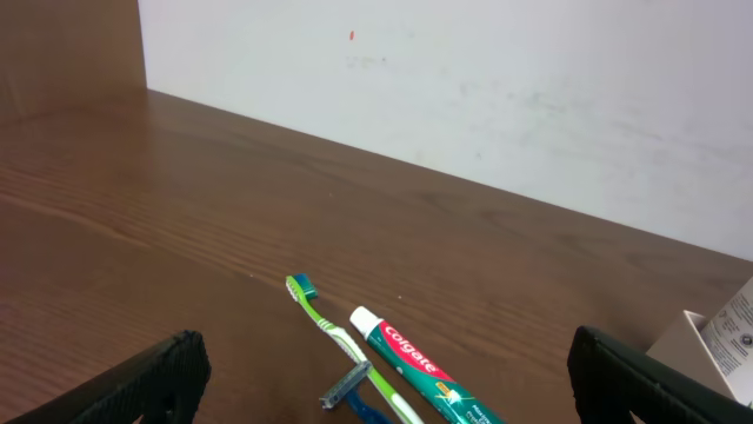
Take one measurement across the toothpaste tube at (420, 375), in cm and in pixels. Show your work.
True span ≈ 2.1 cm
Edge pixels: (413, 385), (432, 362)
Span in the image = √((432 - 413)² + (385 - 362)²) = 30 px
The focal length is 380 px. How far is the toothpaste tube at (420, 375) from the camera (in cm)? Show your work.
Depth = focal length × true span / span in the image = 380 × 2.1 / 30 = 26.6 cm
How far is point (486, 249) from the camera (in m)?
0.458
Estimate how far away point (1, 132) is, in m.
0.465
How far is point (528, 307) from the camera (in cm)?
38.3
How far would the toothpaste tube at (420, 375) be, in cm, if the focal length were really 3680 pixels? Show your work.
Depth = focal length × true span / span in the image = 3680 × 2.1 / 30 = 257.6 cm
